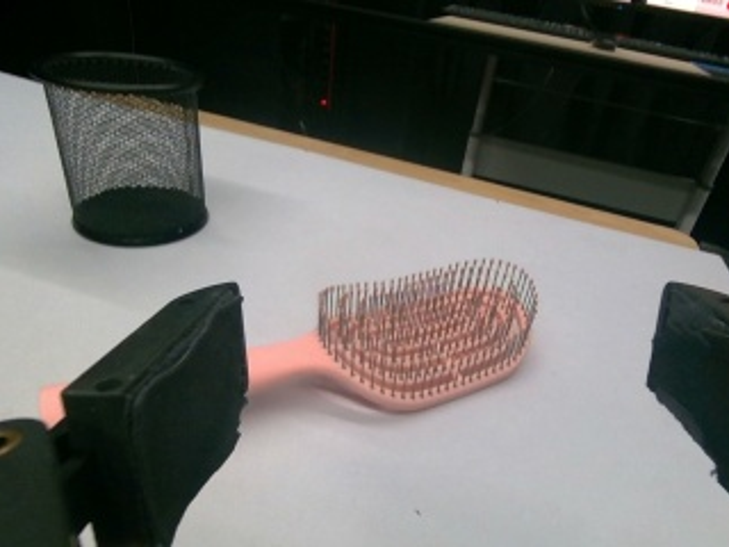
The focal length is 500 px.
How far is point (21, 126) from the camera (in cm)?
45.1
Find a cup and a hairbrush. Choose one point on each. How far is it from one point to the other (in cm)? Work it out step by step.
Cup: at (133, 147), depth ≈ 27.9 cm
Hairbrush: at (415, 333), depth ≈ 26.0 cm
Difference across the image ≈ 19.0 cm
Depth difference = 27.9 − 26.0 = 1.9 cm
Total distance = √(difference across the image² + depth difference²) = √(19.0² + 1.9²) = 19.1 cm
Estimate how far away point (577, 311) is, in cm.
31.9
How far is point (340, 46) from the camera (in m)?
1.823
